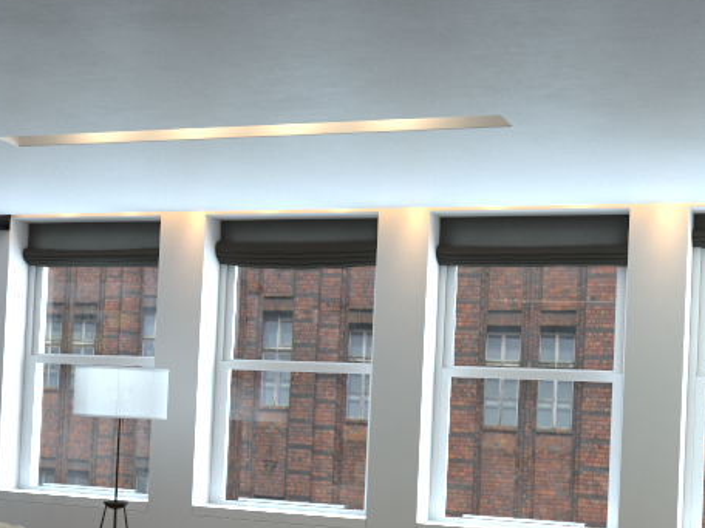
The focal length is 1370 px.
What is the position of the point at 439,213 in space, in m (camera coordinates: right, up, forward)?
(0.65, 0.37, 10.47)

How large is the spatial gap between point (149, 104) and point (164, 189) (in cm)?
275

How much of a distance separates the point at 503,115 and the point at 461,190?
92.8 inches

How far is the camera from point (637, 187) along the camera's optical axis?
9.03 metres

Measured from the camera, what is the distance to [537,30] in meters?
5.51

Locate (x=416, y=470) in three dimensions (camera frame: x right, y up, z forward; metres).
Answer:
(0.48, -1.53, 10.16)

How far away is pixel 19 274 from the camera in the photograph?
1167cm

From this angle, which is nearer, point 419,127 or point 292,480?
point 419,127

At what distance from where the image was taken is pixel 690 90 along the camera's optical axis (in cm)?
642

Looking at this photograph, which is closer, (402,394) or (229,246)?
(402,394)

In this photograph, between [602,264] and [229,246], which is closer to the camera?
[602,264]

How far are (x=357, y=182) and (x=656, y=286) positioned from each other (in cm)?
226

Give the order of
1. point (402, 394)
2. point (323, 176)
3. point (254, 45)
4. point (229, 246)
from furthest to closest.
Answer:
point (229, 246) → point (402, 394) → point (323, 176) → point (254, 45)

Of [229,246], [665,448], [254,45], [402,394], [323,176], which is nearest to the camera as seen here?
[254,45]

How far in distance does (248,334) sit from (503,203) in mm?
2495

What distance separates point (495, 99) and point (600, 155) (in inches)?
58.9

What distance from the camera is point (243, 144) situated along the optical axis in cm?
798

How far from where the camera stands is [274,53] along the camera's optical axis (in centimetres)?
595

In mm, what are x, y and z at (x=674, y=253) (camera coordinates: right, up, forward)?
(2219, 58, 9767)

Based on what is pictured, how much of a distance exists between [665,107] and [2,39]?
313 cm

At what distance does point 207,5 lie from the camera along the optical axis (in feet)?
17.3

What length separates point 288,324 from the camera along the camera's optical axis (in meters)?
11.0

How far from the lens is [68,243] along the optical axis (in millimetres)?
11654
